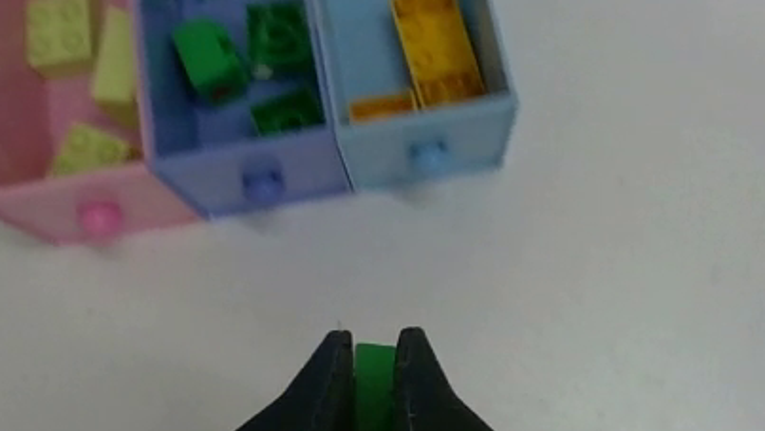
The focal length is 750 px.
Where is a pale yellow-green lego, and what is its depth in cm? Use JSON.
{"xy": [112, 84], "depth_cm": 34.5}
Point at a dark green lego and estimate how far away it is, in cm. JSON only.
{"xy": [278, 29], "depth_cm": 35.5}
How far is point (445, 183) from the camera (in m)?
0.365
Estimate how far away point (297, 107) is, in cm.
35.3
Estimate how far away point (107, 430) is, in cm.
34.3
